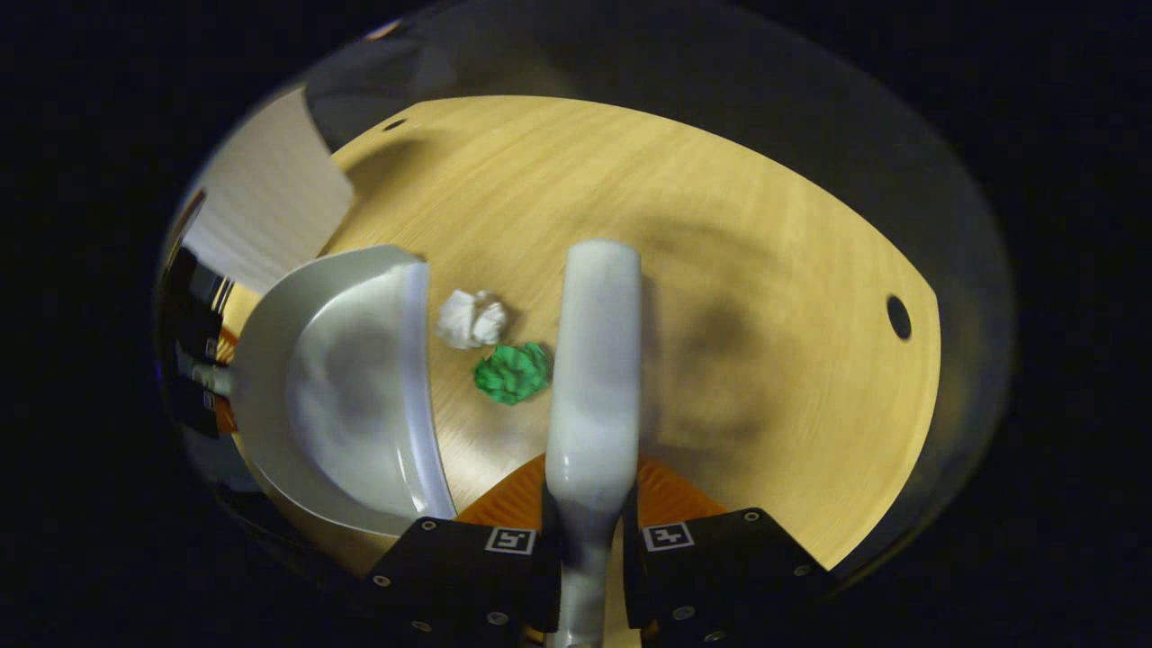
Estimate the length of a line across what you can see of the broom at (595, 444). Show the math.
Real span ≈ 3.3 cm
Opposite edges: (547, 441), (638, 448)
Span in pixels = √((638 - 547)² + (448 - 441)²) = 91 px
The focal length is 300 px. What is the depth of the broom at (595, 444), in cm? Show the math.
Distance from the camera = focal length × real span / span in pixels = 300 × 3.3 / 91 = 10.9 cm
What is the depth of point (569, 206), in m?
0.18
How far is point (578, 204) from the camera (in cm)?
18.0
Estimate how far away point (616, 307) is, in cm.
11.0
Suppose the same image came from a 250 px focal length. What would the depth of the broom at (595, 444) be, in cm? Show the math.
Distance from the camera = focal length × real span / span in pixels = 250 × 3.3 / 91 = 9.1 cm
